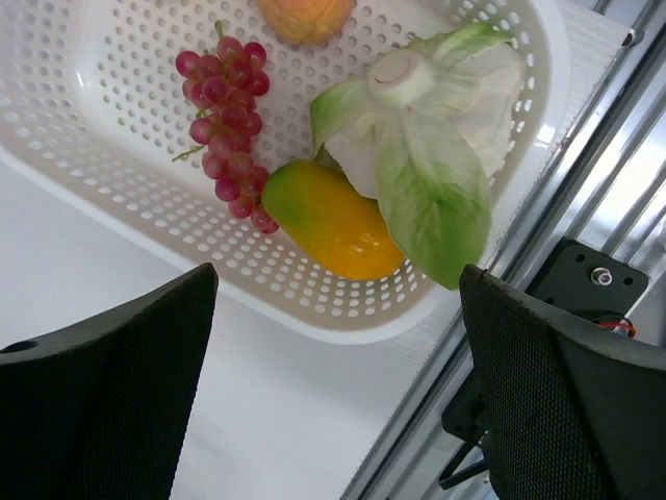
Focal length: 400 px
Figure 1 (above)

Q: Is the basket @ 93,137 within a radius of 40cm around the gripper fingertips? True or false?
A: true
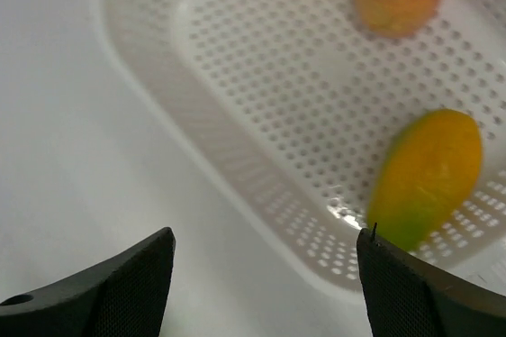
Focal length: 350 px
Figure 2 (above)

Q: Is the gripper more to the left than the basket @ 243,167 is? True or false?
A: false
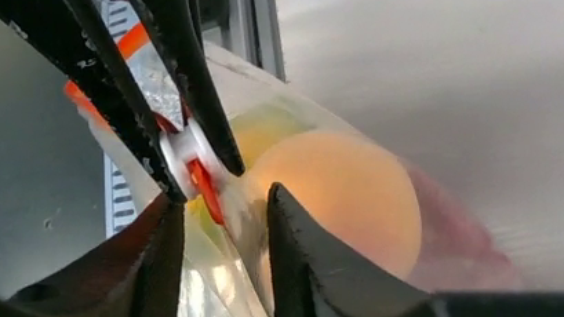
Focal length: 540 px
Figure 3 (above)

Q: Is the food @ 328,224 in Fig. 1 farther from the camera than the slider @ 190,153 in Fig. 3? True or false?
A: true
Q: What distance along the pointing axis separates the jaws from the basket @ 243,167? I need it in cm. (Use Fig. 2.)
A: 13.9cm
